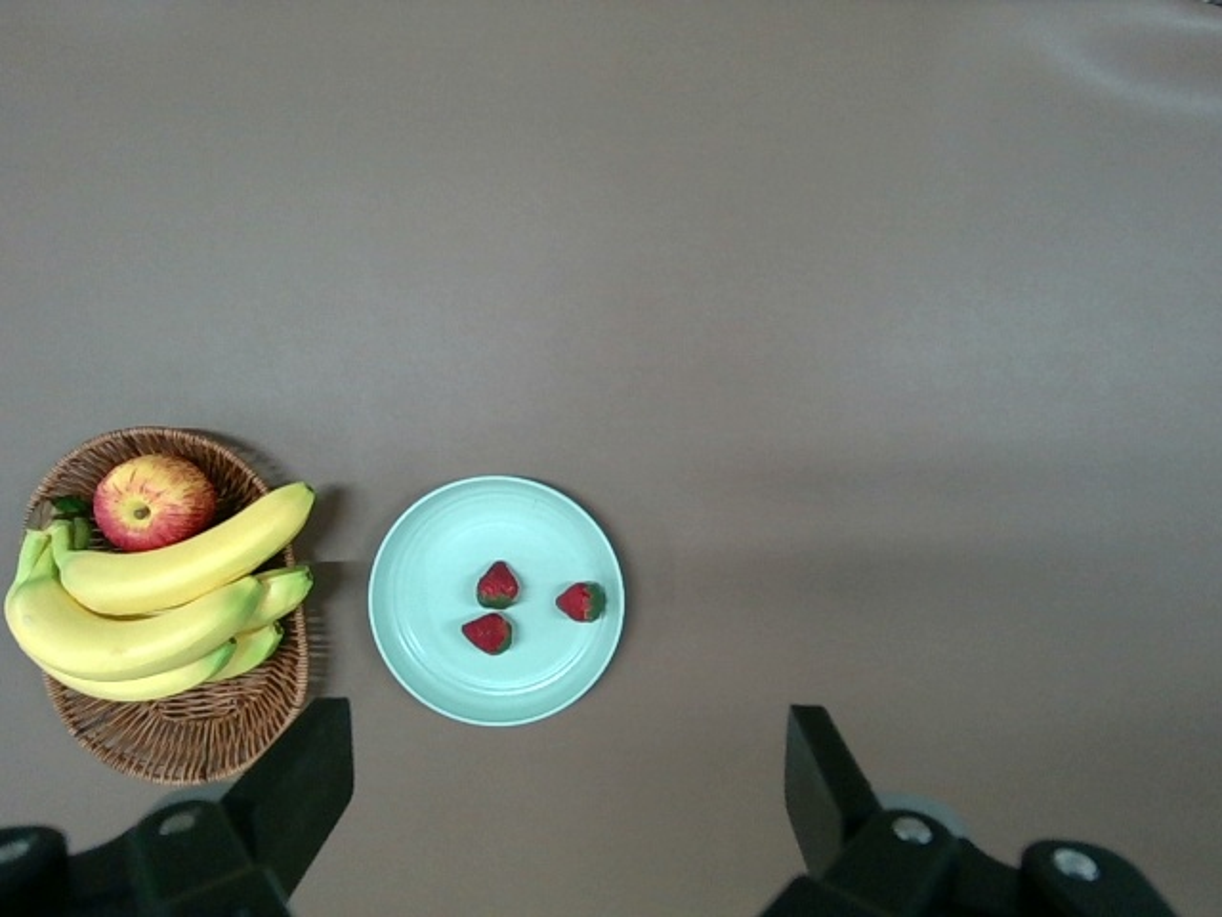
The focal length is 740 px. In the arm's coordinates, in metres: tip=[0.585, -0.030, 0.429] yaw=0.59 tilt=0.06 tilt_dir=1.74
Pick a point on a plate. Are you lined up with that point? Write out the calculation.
Plate: pixel (428, 554)
Going straight down, the gripper lands at: (593, 528)
Gap right in the image ~ -0.132 m
Gap up in the image ~ -0.020 m
Image right, in the arm's axes = (cos(yaw), sin(yaw)) = (cos(0.59), sin(0.59)) = (0.831, 0.556)
Image up, in the arm's axes = (-sin(yaw), cos(yaw)) = (-0.556, 0.831)
Move = gap right * image right + gap up * image up = -0.132 * (0.831, 0.556) + (-0.020) * (-0.556, 0.831) = (-0.099, -0.090) m
Goal = tip + move = (0.585, -0.030) + (-0.099, -0.090) = (0.486, -0.120) m
Distance to move = sqrt((-0.099)**2 + (-0.090)**2) = 0.134 m
Lined up (within 0.02 m)? 0.134 >= 0.02, so no
